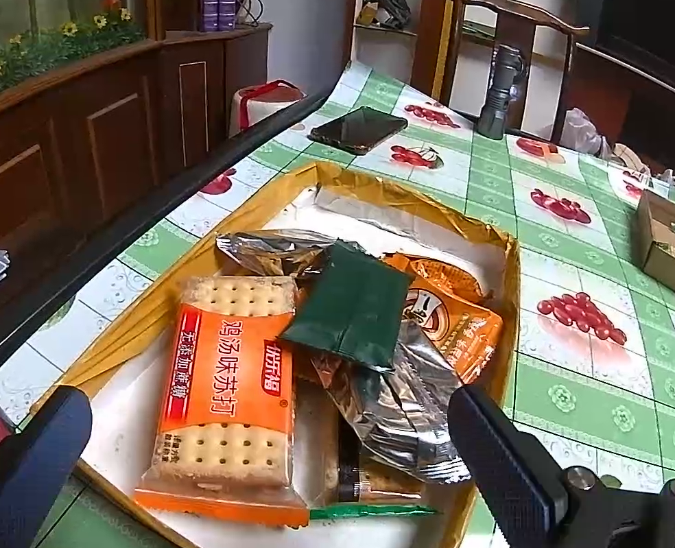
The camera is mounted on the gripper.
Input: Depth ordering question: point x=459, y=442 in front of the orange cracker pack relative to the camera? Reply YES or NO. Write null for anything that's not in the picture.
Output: YES.
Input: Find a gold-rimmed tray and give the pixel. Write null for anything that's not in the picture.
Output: x=503, y=363
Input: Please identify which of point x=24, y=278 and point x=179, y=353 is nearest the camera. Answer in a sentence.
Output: Point x=179, y=353 is closer.
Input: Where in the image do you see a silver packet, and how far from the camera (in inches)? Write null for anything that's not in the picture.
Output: x=398, y=419, 6.6 in
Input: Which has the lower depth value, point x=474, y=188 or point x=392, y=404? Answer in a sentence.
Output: Point x=392, y=404 is closer.
